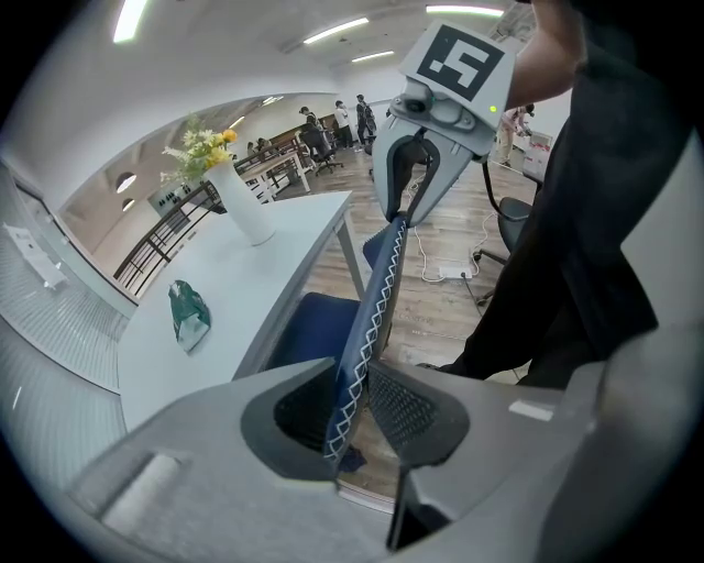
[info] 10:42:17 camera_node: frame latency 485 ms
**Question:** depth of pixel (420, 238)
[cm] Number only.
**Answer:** 141

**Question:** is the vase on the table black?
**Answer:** no, the vase on the table is white.

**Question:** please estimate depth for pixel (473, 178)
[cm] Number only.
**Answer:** 193

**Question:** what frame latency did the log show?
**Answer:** 485 ms

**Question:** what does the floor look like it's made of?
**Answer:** wood or wood-look planks

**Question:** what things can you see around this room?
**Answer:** a table, flowers in a vase, chairs, people, grippers

